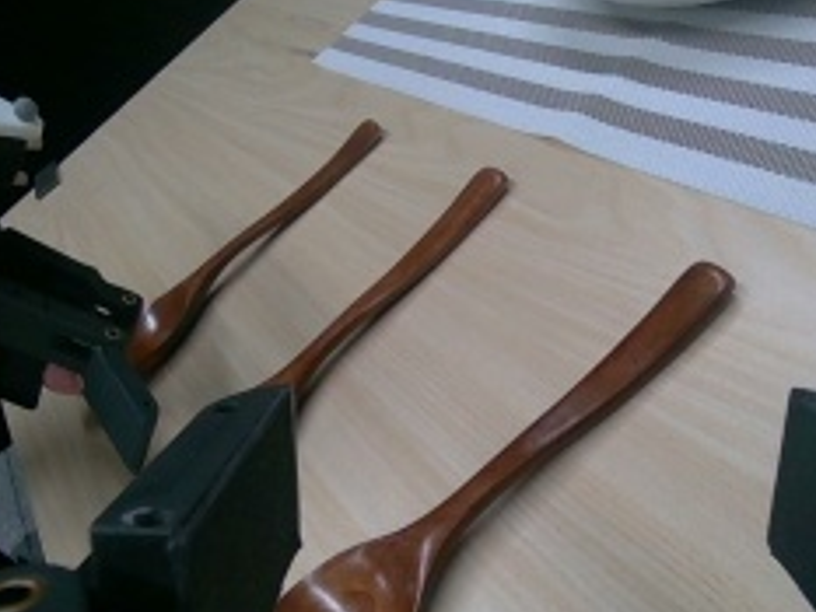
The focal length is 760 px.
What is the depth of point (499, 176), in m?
0.292
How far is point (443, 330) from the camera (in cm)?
26.7
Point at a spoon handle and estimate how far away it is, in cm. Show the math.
Pixel: (688, 309)
Edge pixels: (432, 546), (723, 272)
Apparent span = √((723 - 432)² + (546 - 272)²) = 400 px
True span ≈ 11.1 cm
Depth = focal length × true span / apparent span = 760 × 11.1 / 400 = 21.1 cm
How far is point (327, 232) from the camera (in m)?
0.341
